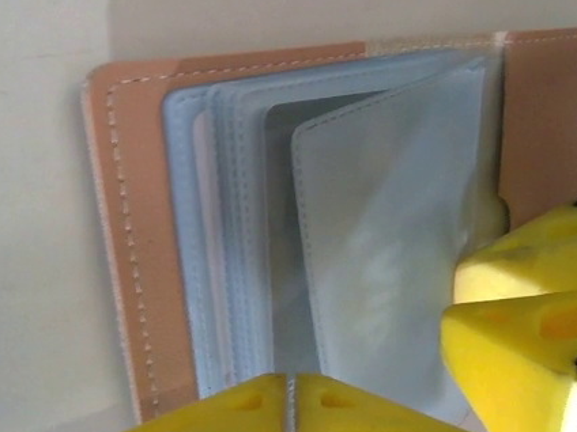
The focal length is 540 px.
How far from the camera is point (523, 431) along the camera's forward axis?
0.325 feet

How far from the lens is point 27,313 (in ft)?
0.29

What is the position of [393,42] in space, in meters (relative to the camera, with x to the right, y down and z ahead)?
(0.023, -0.039, 0.118)

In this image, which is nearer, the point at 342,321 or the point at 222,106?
the point at 222,106

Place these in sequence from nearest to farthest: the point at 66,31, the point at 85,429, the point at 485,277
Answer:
1. the point at 66,31
2. the point at 85,429
3. the point at 485,277

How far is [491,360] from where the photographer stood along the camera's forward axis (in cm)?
10.5

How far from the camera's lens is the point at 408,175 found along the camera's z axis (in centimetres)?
11.7

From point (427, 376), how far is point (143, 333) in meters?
0.08

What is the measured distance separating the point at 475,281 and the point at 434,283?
1.1 centimetres

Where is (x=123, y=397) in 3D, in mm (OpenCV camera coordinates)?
(-32, 35, 103)

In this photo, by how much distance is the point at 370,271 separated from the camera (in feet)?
0.39

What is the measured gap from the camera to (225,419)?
0.245ft

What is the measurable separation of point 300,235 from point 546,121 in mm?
89

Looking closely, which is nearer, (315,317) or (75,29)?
(75,29)

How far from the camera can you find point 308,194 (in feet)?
0.33

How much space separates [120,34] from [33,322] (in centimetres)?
5.0

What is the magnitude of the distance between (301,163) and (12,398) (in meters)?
0.06

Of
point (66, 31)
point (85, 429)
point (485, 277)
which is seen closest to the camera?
point (66, 31)

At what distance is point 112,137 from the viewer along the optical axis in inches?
3.35

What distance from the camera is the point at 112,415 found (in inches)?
4.04

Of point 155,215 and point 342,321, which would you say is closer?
point 155,215

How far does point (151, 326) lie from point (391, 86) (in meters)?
0.07

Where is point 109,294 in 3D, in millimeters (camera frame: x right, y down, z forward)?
(-32, 14, 96)
